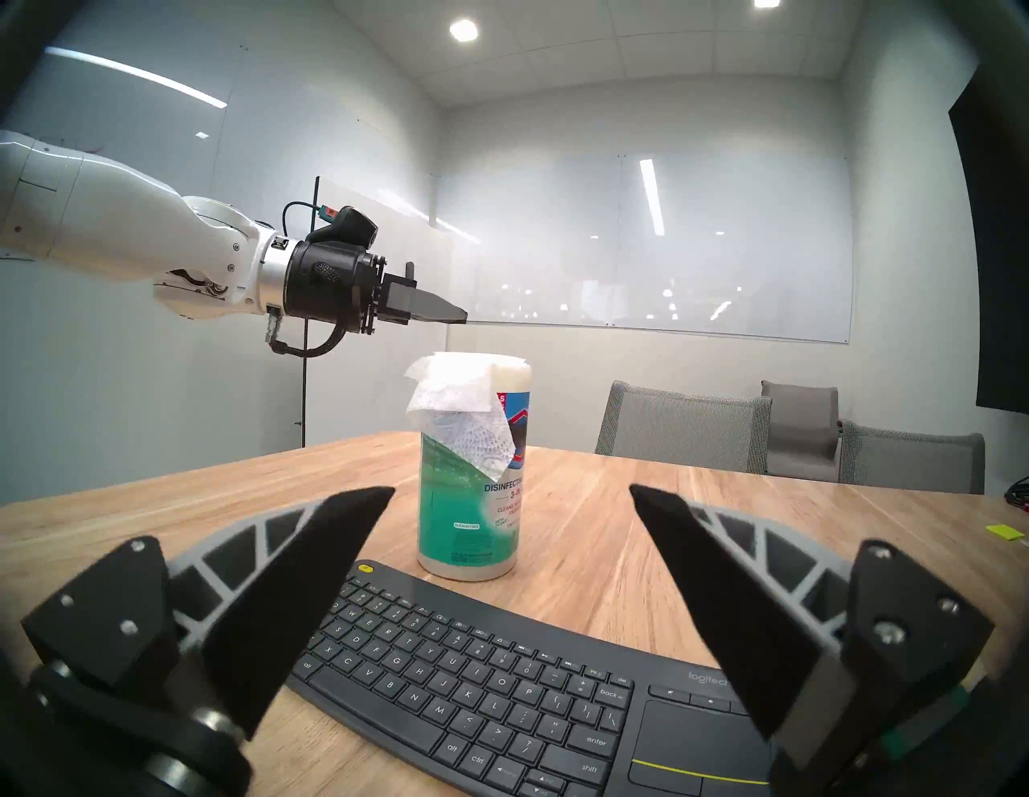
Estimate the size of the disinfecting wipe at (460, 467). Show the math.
True size ≈ 21.4 cm
Edge pixels: (452, 578), (470, 353)
Size in pixels = √((470 - 452)² + (578 - 353)²) = 226 px
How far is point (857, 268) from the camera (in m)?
1.970
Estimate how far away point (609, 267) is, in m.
2.638
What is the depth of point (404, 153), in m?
2.753
